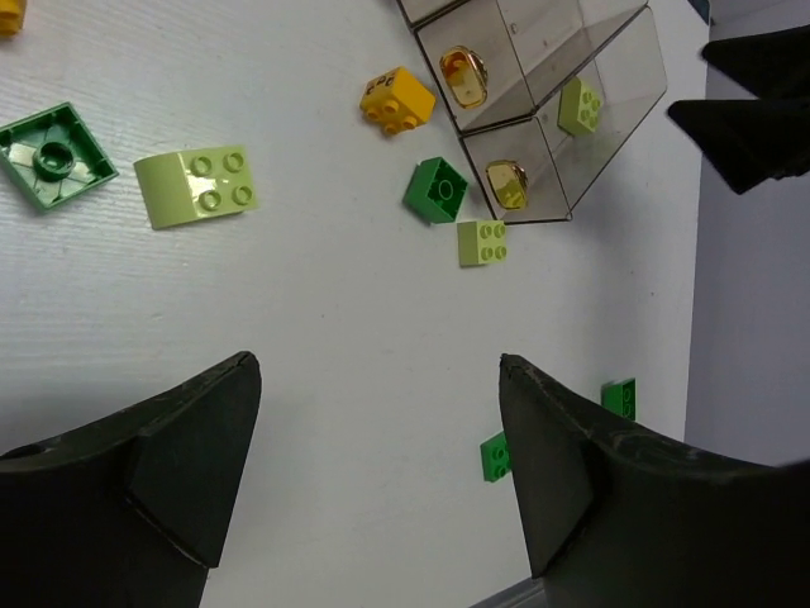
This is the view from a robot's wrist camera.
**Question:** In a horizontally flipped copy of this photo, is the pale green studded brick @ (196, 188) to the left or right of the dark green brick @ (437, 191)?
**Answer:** Right.

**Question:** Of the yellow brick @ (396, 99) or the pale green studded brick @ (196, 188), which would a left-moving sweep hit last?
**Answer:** The pale green studded brick.

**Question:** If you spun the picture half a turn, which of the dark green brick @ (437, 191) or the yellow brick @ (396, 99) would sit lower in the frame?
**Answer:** The yellow brick.

